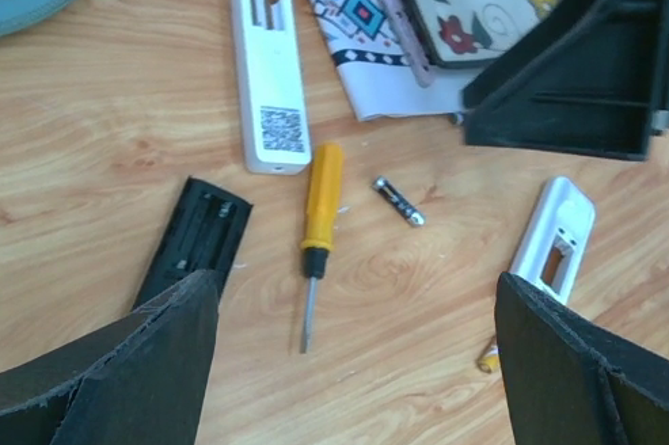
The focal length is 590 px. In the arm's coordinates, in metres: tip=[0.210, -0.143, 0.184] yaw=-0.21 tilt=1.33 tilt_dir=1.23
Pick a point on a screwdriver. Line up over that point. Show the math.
Screwdriver: pixel (327, 156)
Spot straight below the gripper: (186, 370)
Gap right in the image ≈ 0.065 m
Gap up in the image ≈ 0.131 m
Image right, in the arm's axes = (cos(yaw), sin(yaw)) = (cos(-0.21), sin(-0.21)) = (0.978, -0.208)
Image up, in the arm's axes = (-sin(yaw), cos(yaw)) = (0.208, 0.978)
Move = gap right * image right + gap up * image up = 0.065 * (0.978, -0.208) + 0.131 * (0.208, 0.978) = (0.091, 0.115) m
Target = tip + move = (0.210, -0.143) + (0.091, 0.115) = (0.301, -0.028) m
Distance to move = sqrt(0.091^2 + 0.115^2) = 0.147 m
Lined up to begin with (within 0.02 m)? 0.147 >= 0.02, so no
